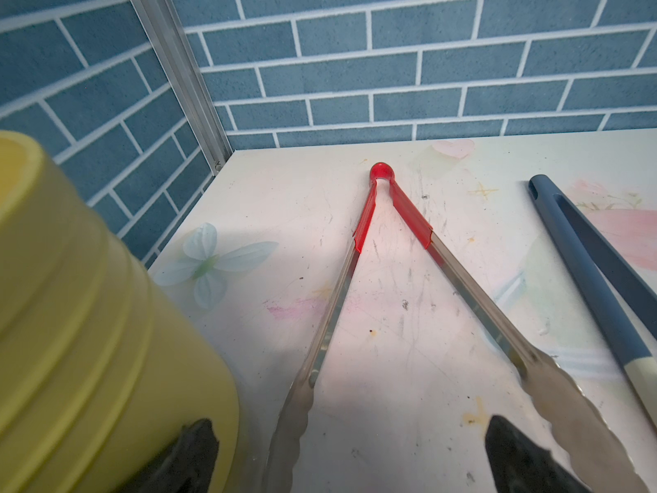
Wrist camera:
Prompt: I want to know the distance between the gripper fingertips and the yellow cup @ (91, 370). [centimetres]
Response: 7

